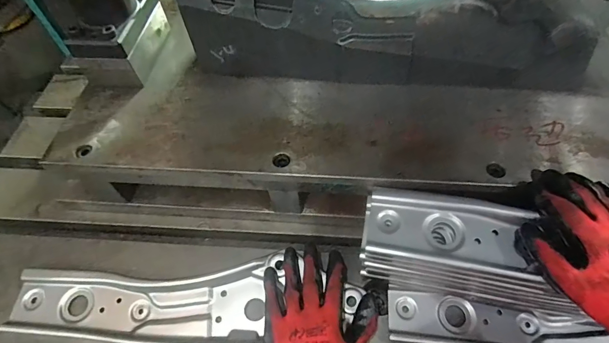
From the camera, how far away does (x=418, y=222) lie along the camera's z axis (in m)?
0.404

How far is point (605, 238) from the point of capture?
0.313m

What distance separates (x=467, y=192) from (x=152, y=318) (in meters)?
0.406

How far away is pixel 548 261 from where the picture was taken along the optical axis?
334 millimetres

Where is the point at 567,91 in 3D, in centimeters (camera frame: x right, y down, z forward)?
(34.7, -10.5, 47.2)

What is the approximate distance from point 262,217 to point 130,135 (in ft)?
0.668

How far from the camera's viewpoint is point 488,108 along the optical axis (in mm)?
461

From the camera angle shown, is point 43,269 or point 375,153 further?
point 43,269

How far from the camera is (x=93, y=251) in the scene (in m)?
0.533

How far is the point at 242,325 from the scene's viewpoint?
0.456m

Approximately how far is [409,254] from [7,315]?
501mm

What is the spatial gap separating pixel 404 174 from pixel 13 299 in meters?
0.517

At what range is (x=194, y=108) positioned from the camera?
49.2 centimetres

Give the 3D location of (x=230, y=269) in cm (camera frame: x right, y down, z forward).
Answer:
(-9.4, 12.6, 48.6)

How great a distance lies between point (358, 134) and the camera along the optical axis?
45.4 centimetres

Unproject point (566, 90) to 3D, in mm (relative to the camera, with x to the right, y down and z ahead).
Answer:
(346, -107, 473)

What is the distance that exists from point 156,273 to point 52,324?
0.425ft

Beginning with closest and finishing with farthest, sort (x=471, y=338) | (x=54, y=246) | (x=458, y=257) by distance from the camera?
(x=458, y=257) < (x=471, y=338) < (x=54, y=246)

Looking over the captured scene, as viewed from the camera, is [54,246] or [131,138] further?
[54,246]

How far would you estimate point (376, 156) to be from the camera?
17.13 inches

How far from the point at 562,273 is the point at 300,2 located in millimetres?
387

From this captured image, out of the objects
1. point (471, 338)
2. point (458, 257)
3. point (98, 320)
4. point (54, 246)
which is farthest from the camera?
point (54, 246)

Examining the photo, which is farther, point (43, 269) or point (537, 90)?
point (43, 269)
